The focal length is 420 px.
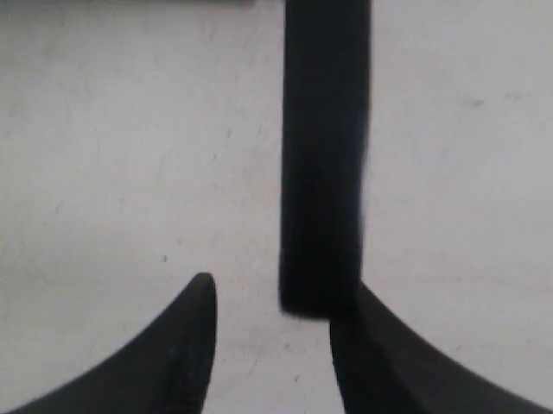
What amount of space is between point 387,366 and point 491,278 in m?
0.097

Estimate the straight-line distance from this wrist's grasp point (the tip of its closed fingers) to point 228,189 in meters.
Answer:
0.051

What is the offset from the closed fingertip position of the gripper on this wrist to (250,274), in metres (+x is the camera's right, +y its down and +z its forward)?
(-0.009, 0.000, 0.036)

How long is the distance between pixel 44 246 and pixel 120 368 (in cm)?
10.4

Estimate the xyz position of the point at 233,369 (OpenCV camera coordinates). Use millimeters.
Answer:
(-15, 66, 157)

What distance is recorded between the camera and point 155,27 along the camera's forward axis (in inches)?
6.22

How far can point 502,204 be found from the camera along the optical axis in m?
0.156

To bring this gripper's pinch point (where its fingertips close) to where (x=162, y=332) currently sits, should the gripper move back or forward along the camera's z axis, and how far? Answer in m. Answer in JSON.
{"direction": "back", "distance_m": 0.035}

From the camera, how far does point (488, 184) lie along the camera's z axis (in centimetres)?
15.6

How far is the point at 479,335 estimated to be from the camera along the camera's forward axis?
15.6cm

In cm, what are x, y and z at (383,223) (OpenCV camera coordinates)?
(4.0, 1.3, 15.6)

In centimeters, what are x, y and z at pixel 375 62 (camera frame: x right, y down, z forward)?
(3.7, -4.7, 15.7)

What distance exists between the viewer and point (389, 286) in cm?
15.6

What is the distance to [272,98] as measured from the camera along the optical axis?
0.157 meters

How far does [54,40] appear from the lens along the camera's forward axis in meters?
0.158

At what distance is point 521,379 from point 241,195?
12.2 centimetres

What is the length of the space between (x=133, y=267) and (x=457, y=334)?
121 mm

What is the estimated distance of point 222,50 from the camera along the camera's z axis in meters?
0.158

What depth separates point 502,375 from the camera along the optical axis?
6.14 inches

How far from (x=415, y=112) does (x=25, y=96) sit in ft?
0.469

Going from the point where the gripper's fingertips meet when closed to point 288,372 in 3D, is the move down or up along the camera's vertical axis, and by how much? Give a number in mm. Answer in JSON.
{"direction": "down", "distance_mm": 35}

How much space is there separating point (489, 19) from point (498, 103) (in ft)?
0.103
